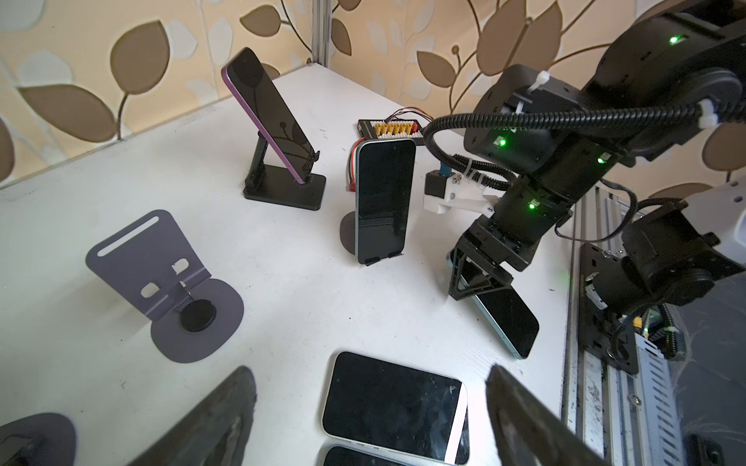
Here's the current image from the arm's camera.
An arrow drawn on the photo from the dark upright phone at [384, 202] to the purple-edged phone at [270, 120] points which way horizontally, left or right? left
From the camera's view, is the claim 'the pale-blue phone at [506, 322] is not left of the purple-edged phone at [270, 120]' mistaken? no
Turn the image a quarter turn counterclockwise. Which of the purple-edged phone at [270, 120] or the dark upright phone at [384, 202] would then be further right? the dark upright phone
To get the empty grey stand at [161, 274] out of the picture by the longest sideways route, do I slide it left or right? right
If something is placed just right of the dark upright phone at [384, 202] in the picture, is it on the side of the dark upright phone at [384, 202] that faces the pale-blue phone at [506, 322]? yes
